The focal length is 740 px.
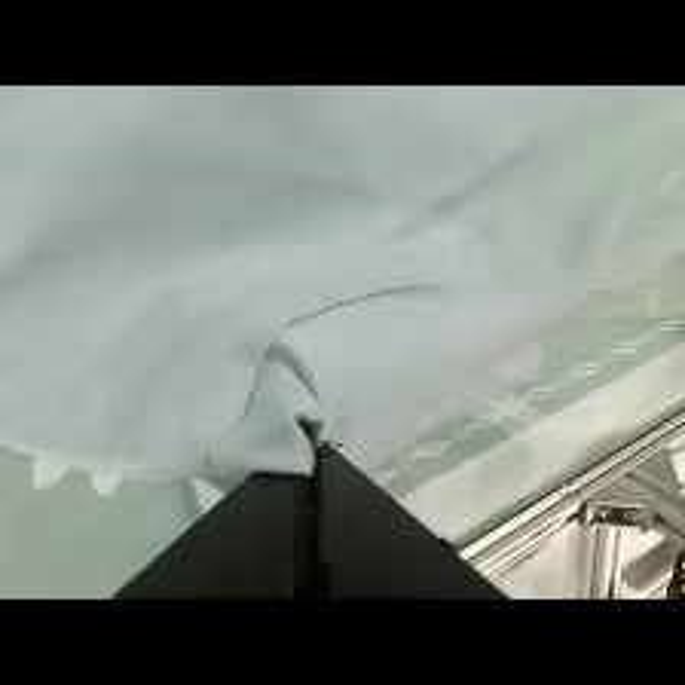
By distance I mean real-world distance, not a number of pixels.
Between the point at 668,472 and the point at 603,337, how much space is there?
134mm

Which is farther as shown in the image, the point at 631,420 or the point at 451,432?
the point at 631,420

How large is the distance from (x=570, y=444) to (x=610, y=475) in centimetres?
5.3

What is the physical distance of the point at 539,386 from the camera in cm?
36.5

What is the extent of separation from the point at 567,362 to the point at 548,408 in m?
0.026

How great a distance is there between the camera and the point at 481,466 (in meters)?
0.369

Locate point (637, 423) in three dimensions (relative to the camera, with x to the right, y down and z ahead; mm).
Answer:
(188, 41, 434)

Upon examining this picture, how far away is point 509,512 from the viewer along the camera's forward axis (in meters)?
0.401

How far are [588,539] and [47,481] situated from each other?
34.6cm

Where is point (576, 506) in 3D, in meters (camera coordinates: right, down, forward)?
(0.152, 0.089, 0.433)

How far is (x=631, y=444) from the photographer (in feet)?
1.441

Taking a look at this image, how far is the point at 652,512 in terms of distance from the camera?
0.440 metres

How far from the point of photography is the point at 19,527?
0.240m

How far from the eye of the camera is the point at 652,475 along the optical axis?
451mm

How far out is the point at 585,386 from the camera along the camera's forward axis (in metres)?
0.386

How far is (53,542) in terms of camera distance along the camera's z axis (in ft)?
0.814

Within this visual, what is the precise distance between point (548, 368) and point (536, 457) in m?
0.056

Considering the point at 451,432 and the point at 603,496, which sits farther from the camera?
the point at 603,496

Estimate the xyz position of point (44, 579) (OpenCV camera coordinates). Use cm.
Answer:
(-9.4, 7.8, 25.3)

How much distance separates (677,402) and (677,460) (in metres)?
0.041
